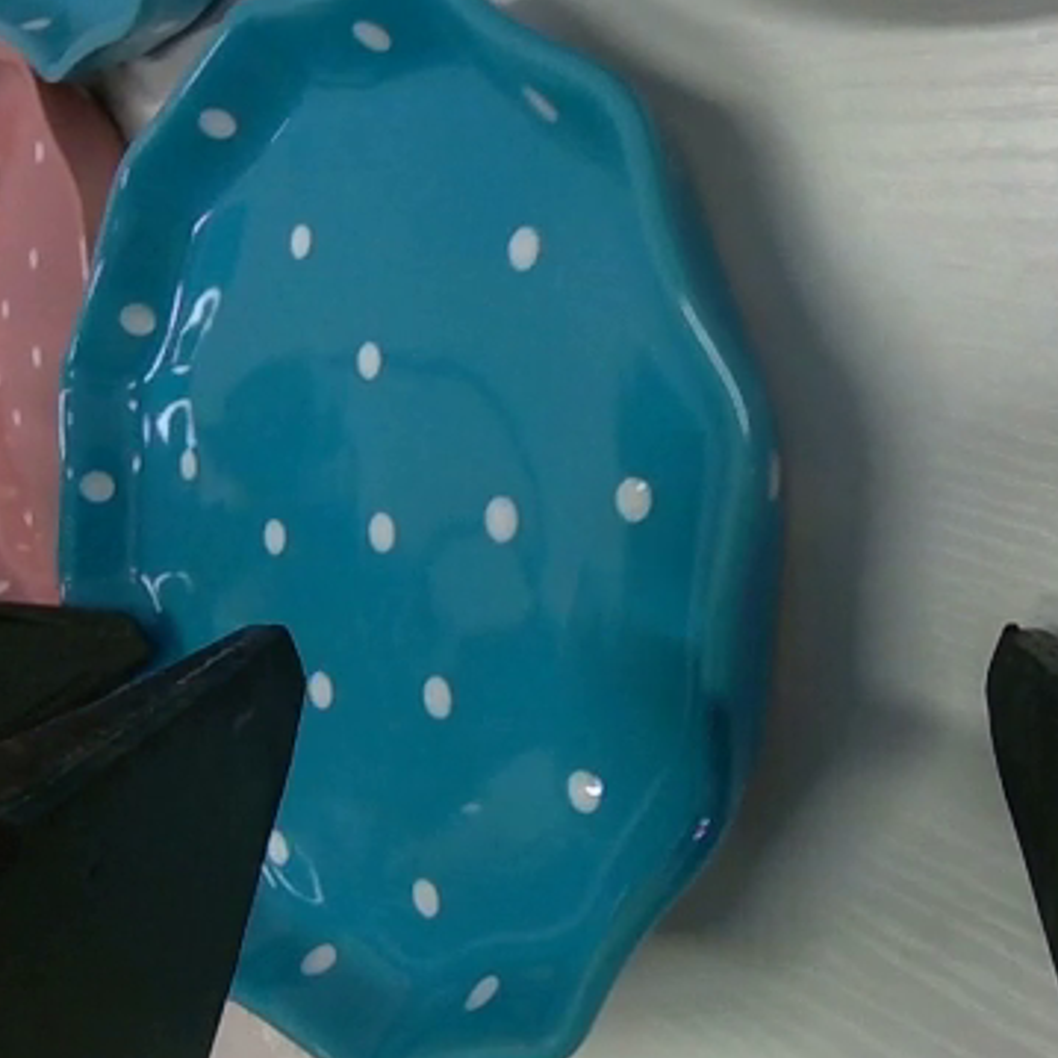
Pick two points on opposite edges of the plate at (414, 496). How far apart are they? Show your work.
Real size ≈ 18.4 cm
Edge pixels: (241, 4), (600, 1005)
Apparent size = √((600 - 241)² + (1005 - 4)²) = 1063 px
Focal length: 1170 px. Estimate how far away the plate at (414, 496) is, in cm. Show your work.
Depth = focal length · real size / apparent size = 1170 · 18.4 / 1063 = 20.3 cm
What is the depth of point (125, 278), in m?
0.261
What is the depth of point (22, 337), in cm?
38.1
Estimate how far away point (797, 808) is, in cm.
17.8
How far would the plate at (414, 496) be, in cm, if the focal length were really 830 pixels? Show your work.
Depth = focal length · real size / apparent size = 830 · 18.4 / 1063 = 14.4 cm
